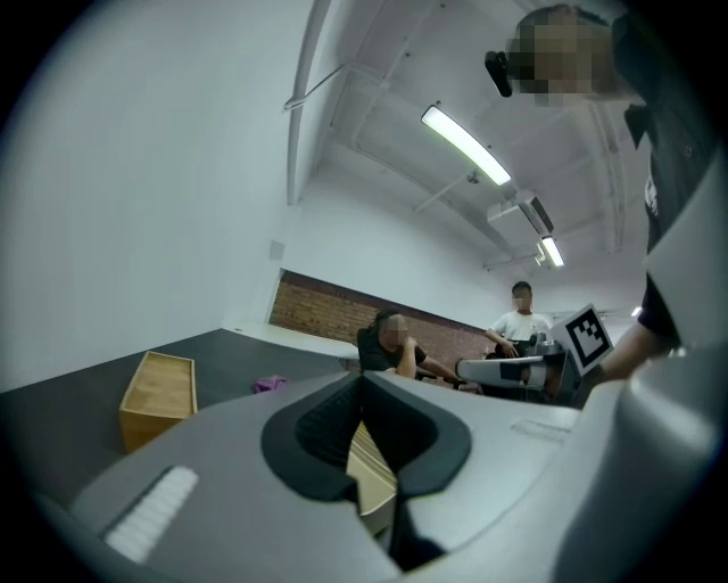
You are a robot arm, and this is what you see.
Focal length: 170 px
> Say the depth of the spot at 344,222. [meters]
Roughly 2.159 m
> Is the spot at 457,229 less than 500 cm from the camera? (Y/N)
Y
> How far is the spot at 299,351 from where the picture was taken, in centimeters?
Roughly 103.0 cm
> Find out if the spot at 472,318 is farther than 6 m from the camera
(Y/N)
N
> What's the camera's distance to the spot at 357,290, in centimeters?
Roughly 215.7 cm
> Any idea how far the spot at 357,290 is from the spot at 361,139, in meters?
Roughly 2.021 m
